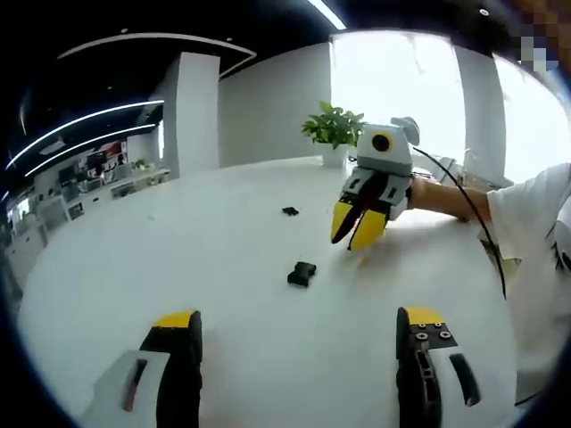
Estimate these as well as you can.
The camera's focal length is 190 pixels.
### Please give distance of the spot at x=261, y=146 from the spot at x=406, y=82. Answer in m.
~2.39 meters.

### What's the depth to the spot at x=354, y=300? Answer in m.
~0.15 meters.

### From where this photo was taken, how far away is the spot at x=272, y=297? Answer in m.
~0.16 meters.

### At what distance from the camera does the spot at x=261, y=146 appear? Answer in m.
~2.92 meters.

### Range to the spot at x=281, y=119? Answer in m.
~2.52 meters.

